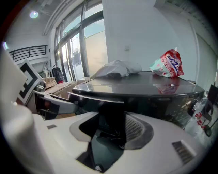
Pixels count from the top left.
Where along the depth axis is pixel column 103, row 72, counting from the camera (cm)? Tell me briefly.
The depth of pixel column 103, row 72 is 28.7 cm.
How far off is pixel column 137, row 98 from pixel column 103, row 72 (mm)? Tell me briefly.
The Euclidean distance from pixel column 103, row 72 to pixel column 137, row 98 measures 239 mm.
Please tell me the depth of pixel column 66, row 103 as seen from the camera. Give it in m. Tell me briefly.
Relative to the camera, pixel column 66, row 103 sits at a depth of 0.098 m.
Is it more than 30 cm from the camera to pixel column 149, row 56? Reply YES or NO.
YES
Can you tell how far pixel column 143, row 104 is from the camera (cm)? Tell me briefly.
Measured from the camera, pixel column 143, row 104 is 9.1 cm away.
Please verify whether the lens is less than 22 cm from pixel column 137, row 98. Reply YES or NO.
YES
